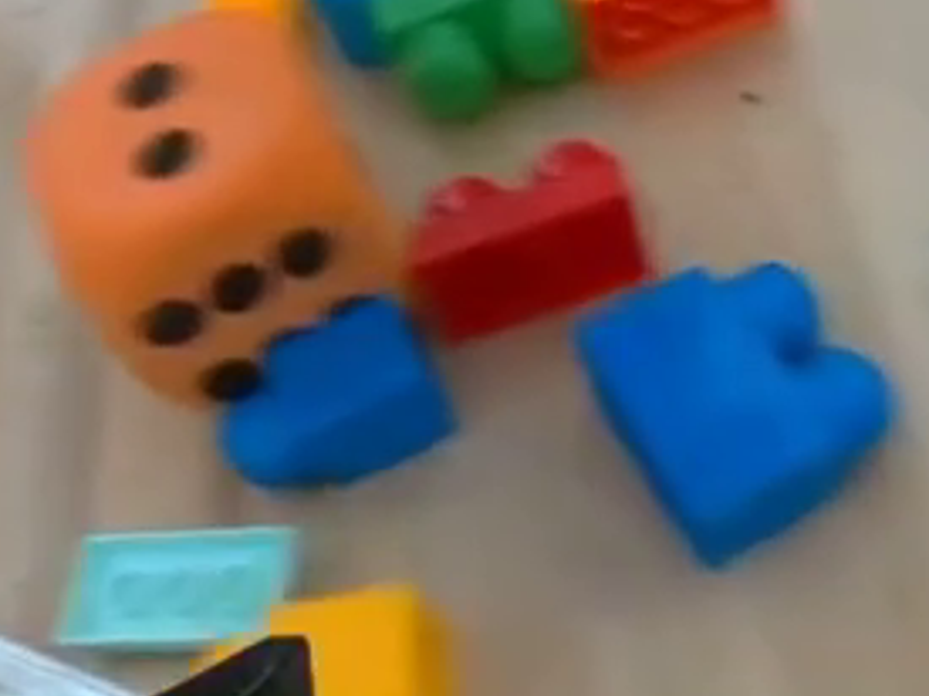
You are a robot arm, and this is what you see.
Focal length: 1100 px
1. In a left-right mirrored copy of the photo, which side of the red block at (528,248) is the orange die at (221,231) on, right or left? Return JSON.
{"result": "right"}
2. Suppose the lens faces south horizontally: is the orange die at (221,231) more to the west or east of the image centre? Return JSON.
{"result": "east"}
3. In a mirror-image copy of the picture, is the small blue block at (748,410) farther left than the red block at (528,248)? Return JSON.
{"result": "yes"}
